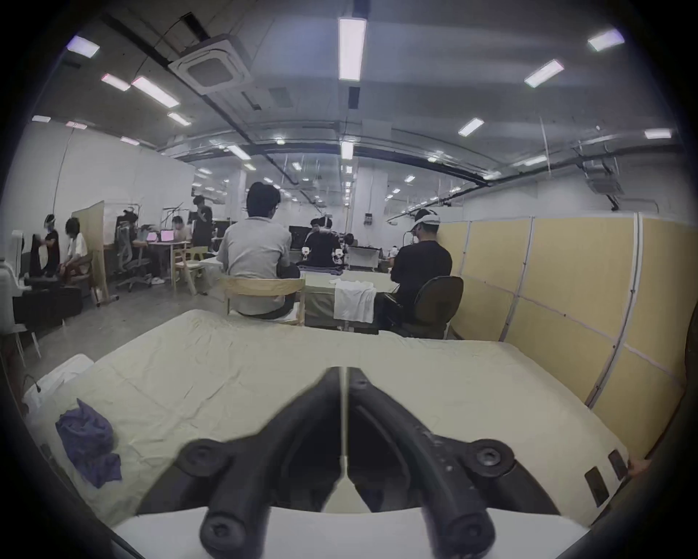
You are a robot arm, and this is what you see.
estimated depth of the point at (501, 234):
1594 mm.
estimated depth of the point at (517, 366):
749 mm.
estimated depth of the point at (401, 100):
4355 mm.
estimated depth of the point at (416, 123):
5391 mm.
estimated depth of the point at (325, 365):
740 mm.
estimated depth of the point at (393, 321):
1626 mm.
